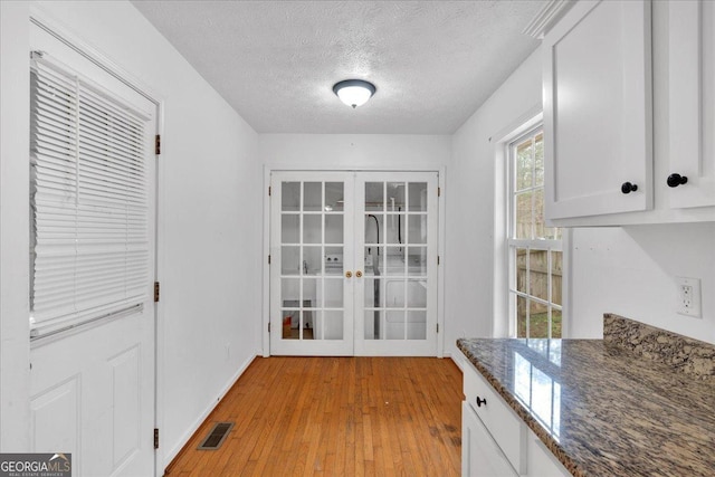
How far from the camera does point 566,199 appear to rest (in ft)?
4.21

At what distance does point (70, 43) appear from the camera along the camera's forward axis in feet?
4.18

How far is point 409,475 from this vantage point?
189cm

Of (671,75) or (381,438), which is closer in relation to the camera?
(671,75)

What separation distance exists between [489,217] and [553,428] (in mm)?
2172

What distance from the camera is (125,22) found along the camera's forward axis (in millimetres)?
1584

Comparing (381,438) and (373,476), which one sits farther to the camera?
(381,438)

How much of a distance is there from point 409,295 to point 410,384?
1.01 metres

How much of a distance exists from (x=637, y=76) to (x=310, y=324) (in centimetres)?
343

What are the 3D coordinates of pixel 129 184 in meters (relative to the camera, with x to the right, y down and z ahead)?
(-1.09, -0.26, 1.61)

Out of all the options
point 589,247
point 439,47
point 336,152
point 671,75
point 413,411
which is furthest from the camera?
point 336,152

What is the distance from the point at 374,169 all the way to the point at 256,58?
183 centimetres

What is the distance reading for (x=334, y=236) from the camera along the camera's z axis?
3.79m

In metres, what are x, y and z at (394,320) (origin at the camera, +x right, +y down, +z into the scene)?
(0.42, 0.91, 3.79)

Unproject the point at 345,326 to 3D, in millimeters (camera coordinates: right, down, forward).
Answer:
(-130, 981, 3762)

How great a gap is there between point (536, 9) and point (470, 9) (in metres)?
0.32

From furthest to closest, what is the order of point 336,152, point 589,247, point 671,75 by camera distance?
point 336,152, point 589,247, point 671,75

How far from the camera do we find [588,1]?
1.14 meters

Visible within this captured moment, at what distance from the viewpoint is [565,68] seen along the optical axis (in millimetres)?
1262

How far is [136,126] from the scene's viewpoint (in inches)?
65.8

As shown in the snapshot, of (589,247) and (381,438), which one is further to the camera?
(381,438)

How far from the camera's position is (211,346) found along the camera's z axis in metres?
2.54

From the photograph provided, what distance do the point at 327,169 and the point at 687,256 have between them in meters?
3.09
